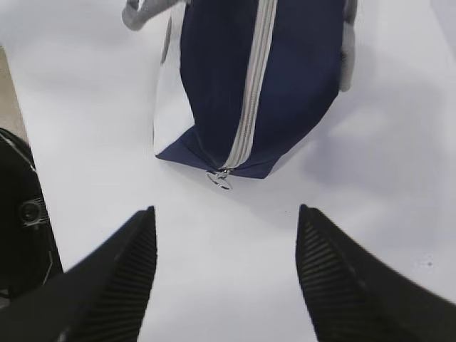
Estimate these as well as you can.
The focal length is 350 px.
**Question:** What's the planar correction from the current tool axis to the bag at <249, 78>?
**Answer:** 1.8 centimetres right / 2.5 centimetres up

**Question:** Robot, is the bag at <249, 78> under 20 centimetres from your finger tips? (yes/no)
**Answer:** Yes

